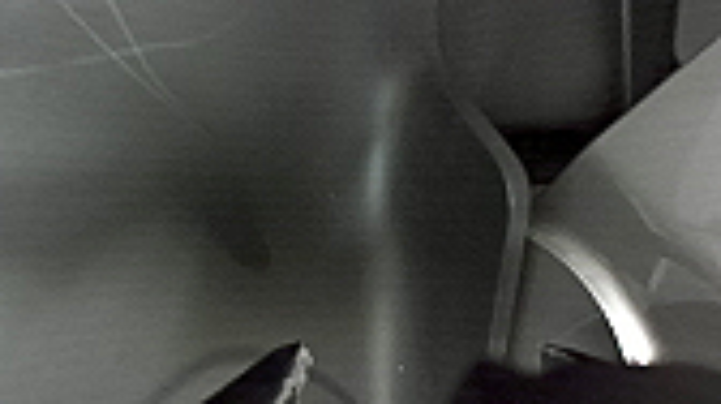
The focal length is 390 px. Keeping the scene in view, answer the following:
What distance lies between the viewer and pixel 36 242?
0.110 meters

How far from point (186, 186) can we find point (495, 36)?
177 millimetres

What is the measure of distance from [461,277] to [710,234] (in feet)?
0.242

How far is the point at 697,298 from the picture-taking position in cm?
10.8

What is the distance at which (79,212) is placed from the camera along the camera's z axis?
4.46 inches

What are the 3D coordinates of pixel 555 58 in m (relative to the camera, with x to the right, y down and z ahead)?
(0.121, -0.094, 0.232)

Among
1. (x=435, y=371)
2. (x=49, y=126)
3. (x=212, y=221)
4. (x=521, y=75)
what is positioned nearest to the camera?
(x=49, y=126)

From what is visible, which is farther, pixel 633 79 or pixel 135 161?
pixel 633 79

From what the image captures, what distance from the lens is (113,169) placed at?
11.6 centimetres

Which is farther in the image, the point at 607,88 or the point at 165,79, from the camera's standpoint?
the point at 607,88

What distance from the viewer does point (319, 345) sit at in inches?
6.29

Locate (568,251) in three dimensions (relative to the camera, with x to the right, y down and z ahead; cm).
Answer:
(7.4, 1.3, 13.3)

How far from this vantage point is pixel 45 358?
11.5cm

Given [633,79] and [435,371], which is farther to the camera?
[633,79]

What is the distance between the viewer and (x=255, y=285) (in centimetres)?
14.3

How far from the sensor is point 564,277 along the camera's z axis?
5.25 inches

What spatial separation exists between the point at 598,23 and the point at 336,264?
0.757 feet

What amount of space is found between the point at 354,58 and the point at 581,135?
18.8cm

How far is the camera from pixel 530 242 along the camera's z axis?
0.143 metres

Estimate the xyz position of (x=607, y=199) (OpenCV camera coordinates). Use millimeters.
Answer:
(82, -4, 124)

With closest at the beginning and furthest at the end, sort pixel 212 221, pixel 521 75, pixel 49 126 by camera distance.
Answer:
1. pixel 49 126
2. pixel 212 221
3. pixel 521 75

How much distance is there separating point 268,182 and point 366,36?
0.066 m

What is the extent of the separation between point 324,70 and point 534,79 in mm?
149
